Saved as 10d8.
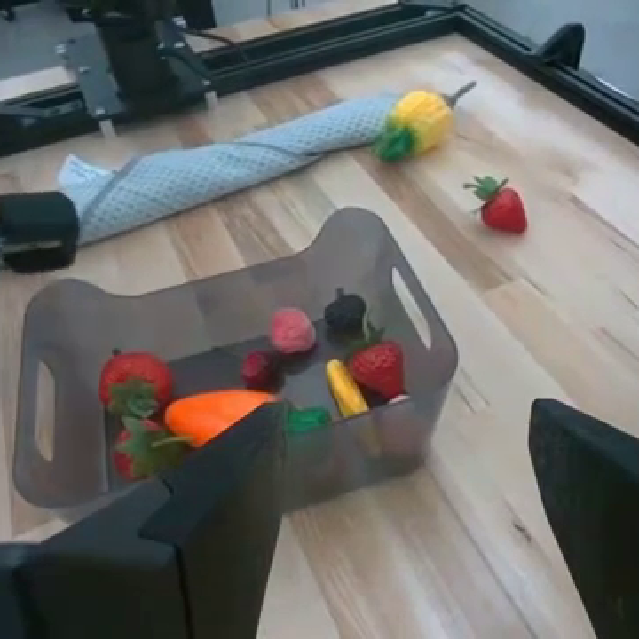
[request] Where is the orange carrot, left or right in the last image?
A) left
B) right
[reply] A) left
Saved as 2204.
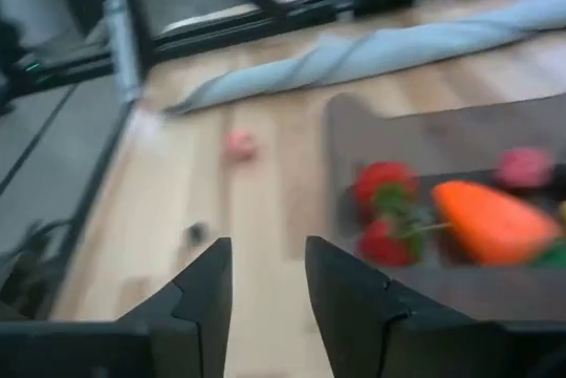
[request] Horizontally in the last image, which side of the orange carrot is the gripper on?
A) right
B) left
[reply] B) left
